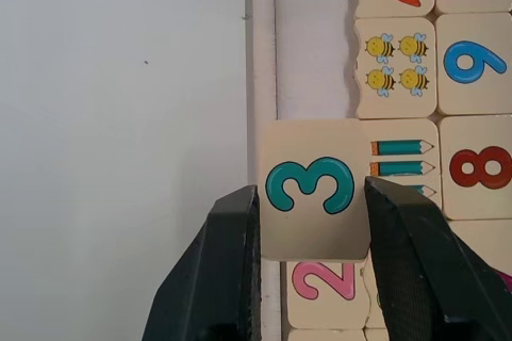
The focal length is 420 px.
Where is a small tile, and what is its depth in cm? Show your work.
Position in the image: (479, 83)
Edges: (476, 14), (480, 113)
Size in pixels = sqrt((480 - 476)^2 + (113 - 14)^2) = 99 px
Actual size: about 3.5 cm
Depth = focal length * actual size / size in pixels = 420 * 3.5 / 99 = 14.8 cm
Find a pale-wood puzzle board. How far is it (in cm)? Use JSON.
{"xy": [311, 11], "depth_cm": 15.2}
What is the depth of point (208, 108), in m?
0.155
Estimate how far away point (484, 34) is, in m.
0.143
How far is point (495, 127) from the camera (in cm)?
14.2
